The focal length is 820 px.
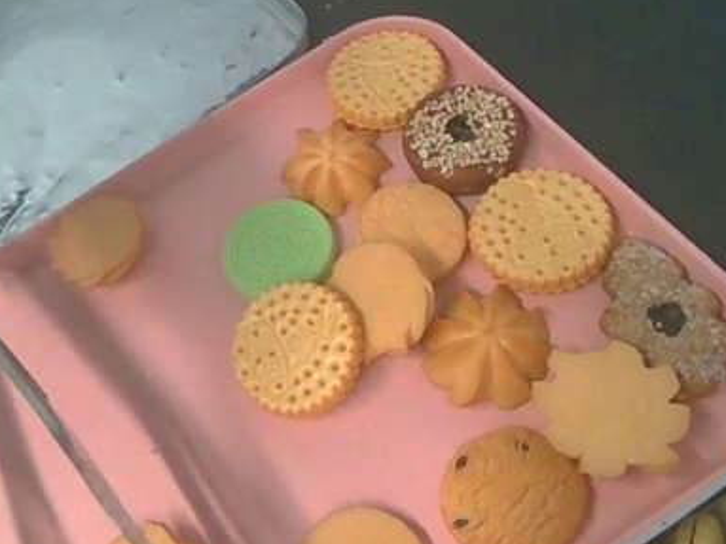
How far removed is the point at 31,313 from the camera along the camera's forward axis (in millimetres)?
315

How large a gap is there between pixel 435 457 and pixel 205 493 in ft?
0.250

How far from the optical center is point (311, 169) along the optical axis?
0.313 m

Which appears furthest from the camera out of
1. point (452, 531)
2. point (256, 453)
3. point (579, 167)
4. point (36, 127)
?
point (36, 127)

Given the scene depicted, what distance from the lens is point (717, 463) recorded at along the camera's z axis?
25.6cm

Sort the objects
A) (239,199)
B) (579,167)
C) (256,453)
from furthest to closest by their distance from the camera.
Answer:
(239,199) > (579,167) > (256,453)

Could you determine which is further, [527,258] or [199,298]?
[199,298]

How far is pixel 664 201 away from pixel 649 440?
0.092m

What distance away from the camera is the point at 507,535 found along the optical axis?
25.1 cm

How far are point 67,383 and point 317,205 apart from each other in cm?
11.7

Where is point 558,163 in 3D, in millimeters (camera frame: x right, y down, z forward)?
(69, -40, 311)

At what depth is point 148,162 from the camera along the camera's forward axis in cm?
33.2

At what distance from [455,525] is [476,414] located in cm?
3.8

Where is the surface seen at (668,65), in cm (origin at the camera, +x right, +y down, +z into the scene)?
(11.4, -7.9, 33.0)

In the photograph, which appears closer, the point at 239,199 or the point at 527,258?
the point at 527,258

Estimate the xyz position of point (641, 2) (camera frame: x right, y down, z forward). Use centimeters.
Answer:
(11.0, -10.9, 34.6)

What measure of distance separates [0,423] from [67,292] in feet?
0.186

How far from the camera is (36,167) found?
347mm

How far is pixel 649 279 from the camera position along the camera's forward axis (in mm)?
277

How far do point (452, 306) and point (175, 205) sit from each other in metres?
0.121

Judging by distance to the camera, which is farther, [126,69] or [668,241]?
[126,69]

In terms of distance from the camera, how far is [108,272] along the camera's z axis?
30.3 cm

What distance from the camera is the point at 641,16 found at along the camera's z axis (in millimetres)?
342
